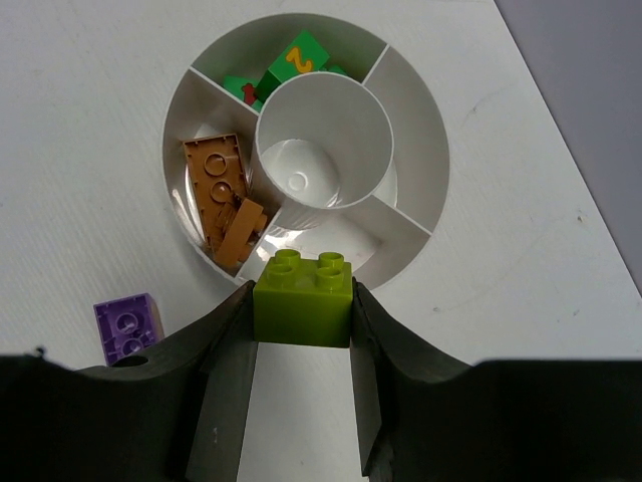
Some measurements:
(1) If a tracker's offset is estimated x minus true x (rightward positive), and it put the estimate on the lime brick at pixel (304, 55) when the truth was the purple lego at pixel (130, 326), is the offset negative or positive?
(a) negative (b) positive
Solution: (b)
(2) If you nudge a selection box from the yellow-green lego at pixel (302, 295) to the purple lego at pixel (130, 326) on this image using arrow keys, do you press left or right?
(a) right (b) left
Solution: (b)
